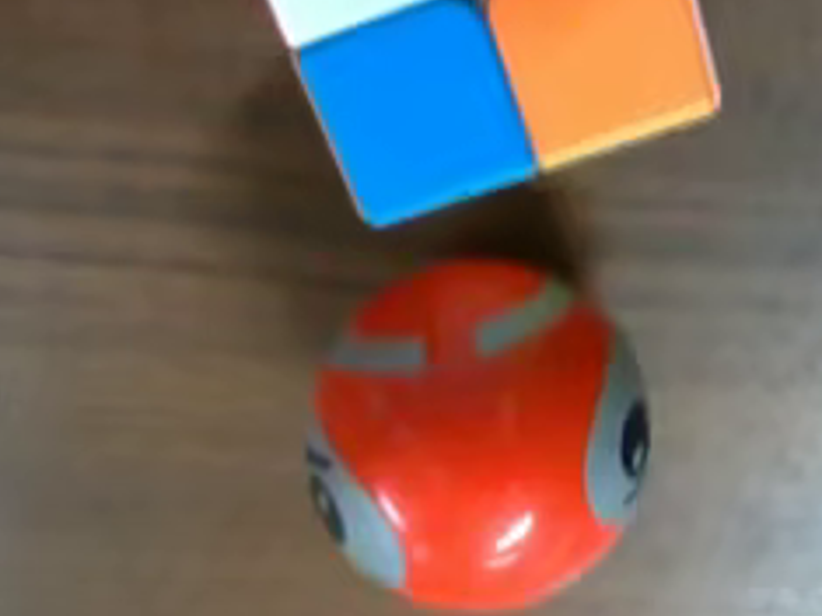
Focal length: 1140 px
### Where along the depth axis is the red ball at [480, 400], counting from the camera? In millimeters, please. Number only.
169

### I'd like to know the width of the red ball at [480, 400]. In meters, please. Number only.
0.052

